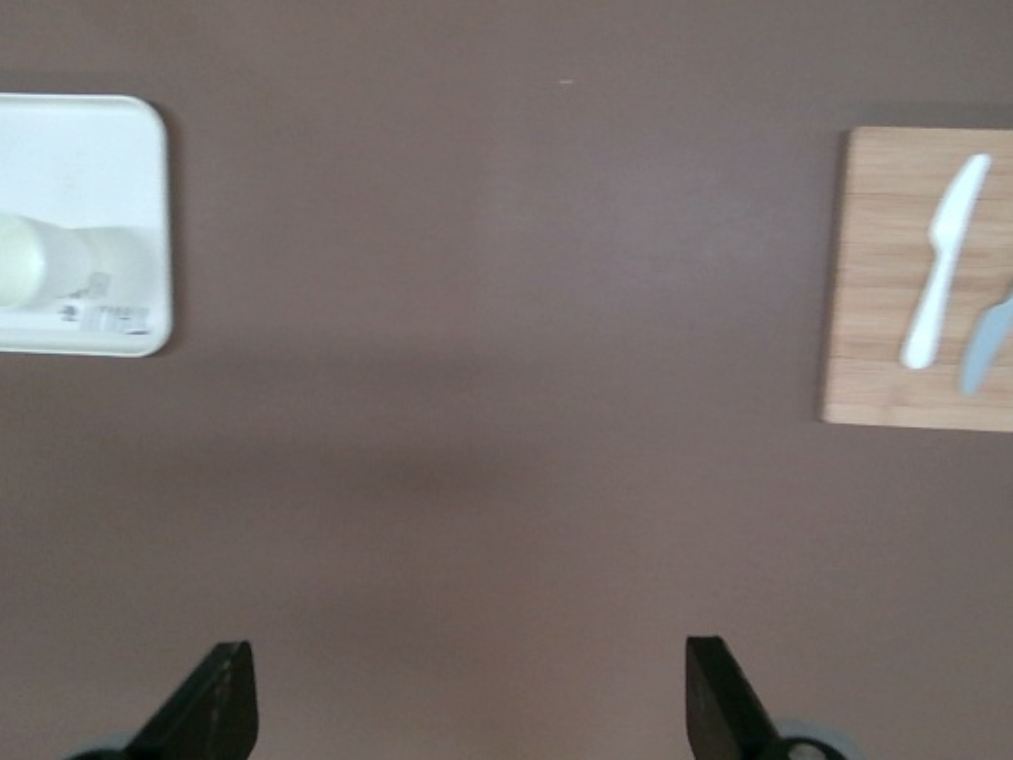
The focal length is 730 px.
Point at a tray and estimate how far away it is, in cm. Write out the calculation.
Pixel: (142, 193)
Edge pixels: (40, 95), (40, 352)
Span in the image = 352 − 95 = 257 px
Physical span ≈ 22.3 cm
Depth = focal length × physical span / span in the image = 730 × 22.3 / 257 = 63.3 cm
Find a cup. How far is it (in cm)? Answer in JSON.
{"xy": [2, 256], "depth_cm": 57.8}
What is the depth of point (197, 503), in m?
0.666
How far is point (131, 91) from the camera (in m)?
0.619
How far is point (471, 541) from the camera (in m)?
0.652
